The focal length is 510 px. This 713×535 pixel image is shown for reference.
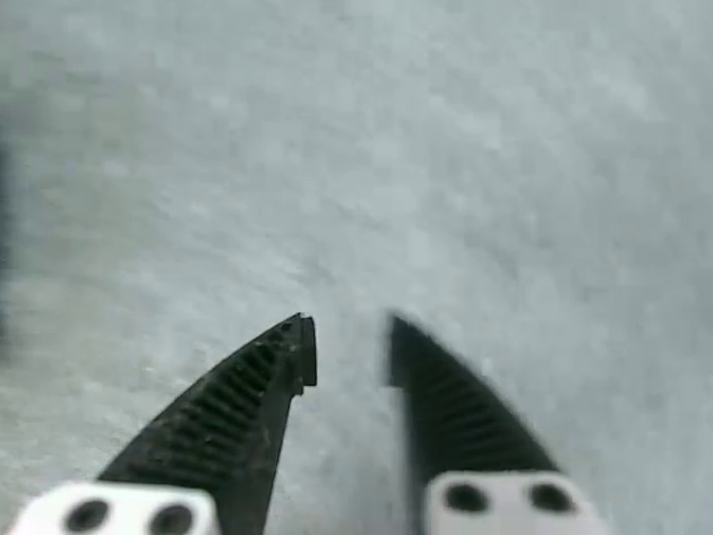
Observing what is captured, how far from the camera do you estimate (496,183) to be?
0.201m

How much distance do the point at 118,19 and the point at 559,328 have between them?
0.211 m

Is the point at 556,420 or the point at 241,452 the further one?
the point at 556,420

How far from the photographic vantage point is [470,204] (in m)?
0.204

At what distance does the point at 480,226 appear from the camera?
0.681 ft

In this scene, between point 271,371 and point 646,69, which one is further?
point 646,69

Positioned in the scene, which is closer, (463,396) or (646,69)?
(463,396)

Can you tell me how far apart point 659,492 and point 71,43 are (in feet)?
1.083

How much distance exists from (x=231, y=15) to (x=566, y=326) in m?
0.183

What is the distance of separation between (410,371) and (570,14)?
0.477ft

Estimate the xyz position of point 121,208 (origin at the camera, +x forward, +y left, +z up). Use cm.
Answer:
(20.0, 9.2, 2.3)

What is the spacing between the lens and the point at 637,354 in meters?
0.234

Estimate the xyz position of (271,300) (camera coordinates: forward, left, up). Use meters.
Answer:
(0.217, 0.036, -0.014)

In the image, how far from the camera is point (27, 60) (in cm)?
18.0

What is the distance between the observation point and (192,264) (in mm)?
210

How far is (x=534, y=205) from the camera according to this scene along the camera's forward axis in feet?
0.674

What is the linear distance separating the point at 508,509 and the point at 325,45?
0.158 meters

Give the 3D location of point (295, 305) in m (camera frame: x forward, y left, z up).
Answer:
(0.218, 0.026, -0.016)

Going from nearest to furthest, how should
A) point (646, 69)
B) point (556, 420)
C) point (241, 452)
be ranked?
point (241, 452) → point (646, 69) → point (556, 420)

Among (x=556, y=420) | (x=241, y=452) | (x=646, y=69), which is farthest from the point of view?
(x=556, y=420)

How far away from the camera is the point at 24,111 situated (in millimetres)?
186

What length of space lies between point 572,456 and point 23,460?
26.5 centimetres

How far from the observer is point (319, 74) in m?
0.184
